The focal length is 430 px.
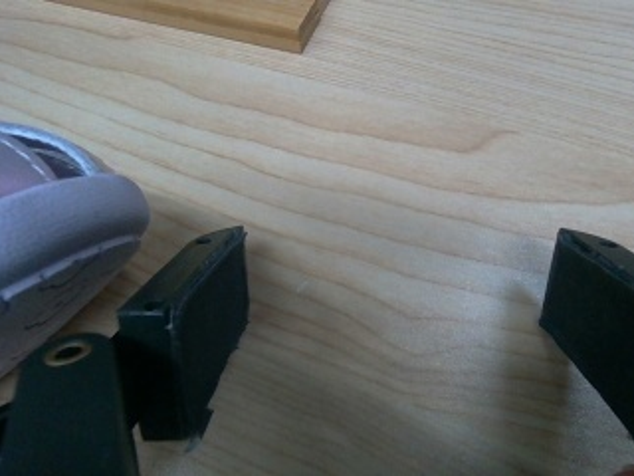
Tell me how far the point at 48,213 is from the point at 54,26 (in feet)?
0.420

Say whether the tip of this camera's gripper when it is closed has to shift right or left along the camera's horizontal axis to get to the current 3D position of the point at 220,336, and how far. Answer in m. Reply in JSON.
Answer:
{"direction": "left", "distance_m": 0.036}

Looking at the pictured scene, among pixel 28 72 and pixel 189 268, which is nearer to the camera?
pixel 189 268

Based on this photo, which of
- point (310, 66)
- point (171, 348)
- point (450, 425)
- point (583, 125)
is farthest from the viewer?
point (310, 66)

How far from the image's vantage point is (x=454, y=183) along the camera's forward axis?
0.120 m

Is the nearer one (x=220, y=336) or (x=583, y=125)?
(x=220, y=336)

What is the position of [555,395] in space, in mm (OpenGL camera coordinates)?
(53, -35, -91)

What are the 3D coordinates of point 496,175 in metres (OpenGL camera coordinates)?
(0.052, 0.018, -0.120)

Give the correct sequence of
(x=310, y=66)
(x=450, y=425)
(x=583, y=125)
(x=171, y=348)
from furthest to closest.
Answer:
(x=310, y=66) > (x=583, y=125) > (x=450, y=425) > (x=171, y=348)

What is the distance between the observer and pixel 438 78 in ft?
0.460

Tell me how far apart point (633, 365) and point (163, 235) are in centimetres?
10.9

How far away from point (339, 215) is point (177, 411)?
0.221 ft

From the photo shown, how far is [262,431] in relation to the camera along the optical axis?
0.094m

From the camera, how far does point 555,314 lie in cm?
8.4

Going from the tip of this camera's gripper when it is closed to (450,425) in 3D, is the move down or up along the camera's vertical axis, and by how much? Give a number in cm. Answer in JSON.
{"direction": "down", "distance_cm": 3.4}

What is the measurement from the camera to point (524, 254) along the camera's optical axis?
0.108 metres

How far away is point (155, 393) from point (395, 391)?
5.2 centimetres

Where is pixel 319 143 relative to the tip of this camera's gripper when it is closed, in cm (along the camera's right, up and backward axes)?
(-1.7, 3.5, -2.0)

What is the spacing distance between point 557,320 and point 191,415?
72 mm

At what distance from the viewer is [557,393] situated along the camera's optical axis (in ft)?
0.299

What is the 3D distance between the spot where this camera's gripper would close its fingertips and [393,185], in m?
0.024

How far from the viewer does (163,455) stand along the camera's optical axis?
0.083 meters

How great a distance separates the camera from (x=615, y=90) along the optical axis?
132 mm

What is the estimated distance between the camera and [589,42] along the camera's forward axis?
0.144 m

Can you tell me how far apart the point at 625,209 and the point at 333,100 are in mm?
92

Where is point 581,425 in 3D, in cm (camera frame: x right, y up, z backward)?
(5.7, -4.1, -8.8)

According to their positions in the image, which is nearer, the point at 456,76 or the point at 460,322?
the point at 460,322
